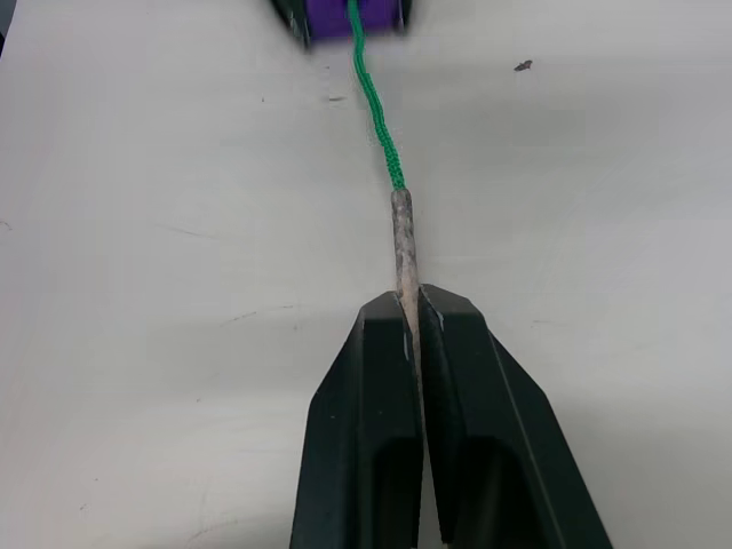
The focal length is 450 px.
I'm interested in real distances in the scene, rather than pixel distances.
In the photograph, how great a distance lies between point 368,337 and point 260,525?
0.046 metres

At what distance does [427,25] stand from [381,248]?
80 millimetres

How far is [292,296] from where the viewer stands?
0.342 ft

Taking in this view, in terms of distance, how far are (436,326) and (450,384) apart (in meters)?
0.012

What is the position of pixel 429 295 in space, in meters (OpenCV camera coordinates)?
(0.012, 0.005, 0.087)

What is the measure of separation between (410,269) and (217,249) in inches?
1.87

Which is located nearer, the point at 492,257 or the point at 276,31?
the point at 492,257

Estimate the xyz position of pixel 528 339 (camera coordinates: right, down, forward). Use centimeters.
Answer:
(3.5, 1.5, 9.7)

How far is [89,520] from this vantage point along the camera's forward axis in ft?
0.281

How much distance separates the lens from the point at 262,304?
104 mm

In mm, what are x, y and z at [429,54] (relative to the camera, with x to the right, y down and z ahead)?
(19, -65, 134)

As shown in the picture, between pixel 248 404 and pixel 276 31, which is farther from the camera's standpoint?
pixel 276 31

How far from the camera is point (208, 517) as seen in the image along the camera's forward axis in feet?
0.282

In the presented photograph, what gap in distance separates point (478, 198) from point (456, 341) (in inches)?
1.97

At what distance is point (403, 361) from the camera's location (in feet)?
0.222

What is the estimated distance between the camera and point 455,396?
0.210ft

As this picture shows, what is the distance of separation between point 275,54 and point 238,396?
0.336 ft

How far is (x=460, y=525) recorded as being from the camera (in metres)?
0.067

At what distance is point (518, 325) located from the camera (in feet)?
0.321

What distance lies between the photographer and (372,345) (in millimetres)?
70
